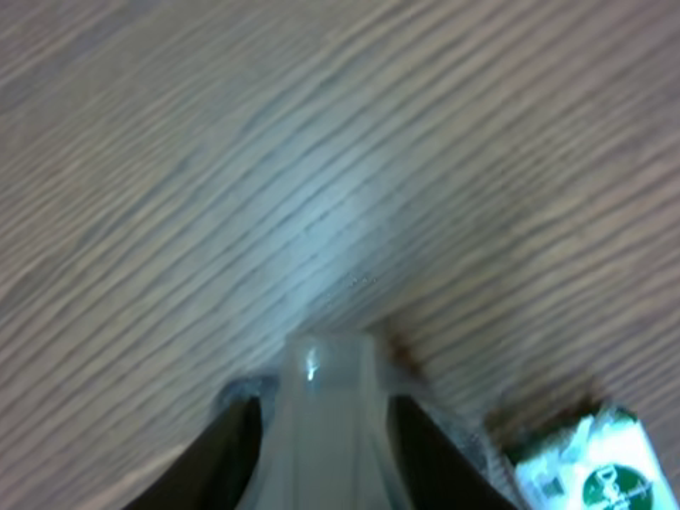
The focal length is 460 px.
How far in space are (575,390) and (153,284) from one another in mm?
214

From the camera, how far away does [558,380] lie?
222 millimetres

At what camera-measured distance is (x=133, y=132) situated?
0.773 feet

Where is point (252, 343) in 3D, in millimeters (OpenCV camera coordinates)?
(-44, 45, 231)

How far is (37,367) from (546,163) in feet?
0.922

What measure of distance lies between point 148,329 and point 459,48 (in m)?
0.211

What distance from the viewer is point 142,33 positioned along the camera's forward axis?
0.774ft

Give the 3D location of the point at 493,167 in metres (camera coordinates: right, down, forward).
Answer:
(0.074, -0.042, 0.225)

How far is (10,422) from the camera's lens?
238 millimetres

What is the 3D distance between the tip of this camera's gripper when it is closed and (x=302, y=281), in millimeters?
137

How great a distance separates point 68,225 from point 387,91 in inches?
7.12

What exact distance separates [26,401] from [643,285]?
0.318m

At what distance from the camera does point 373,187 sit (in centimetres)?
22.8

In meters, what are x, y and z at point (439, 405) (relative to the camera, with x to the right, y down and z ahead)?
(0.048, 0.073, 0.225)

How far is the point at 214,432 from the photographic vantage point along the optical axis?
7.4 cm

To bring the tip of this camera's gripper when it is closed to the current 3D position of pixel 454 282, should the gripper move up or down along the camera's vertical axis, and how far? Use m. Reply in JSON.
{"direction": "up", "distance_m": 0.021}

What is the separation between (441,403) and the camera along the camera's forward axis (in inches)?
8.85

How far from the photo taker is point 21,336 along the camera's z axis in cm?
23.8

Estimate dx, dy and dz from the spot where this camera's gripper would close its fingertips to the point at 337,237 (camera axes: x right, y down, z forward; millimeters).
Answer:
(4, -43, 134)

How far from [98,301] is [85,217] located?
0.148 feet

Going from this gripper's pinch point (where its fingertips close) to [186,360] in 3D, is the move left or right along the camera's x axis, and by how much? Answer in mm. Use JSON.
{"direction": "left", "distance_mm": 74}

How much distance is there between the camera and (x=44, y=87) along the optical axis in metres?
0.239
